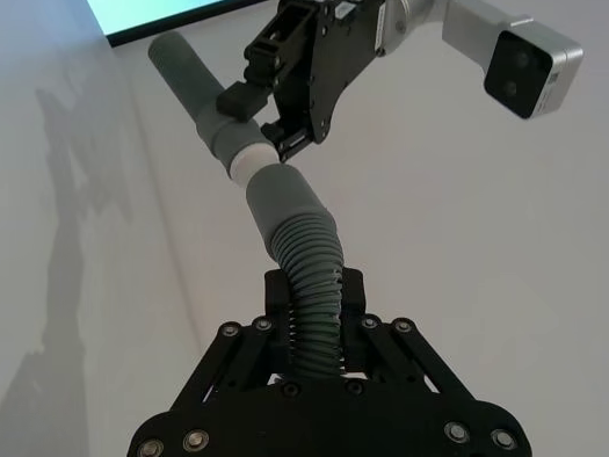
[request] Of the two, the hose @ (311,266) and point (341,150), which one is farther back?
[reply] point (341,150)
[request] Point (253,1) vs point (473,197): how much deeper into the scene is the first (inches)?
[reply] approx. 15.6 inches
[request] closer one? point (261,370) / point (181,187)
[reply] point (261,370)
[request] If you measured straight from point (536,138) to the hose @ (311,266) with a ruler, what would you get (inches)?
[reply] approx. 30.9 inches
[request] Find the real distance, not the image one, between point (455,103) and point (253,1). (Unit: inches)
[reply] approx. 24.8 inches
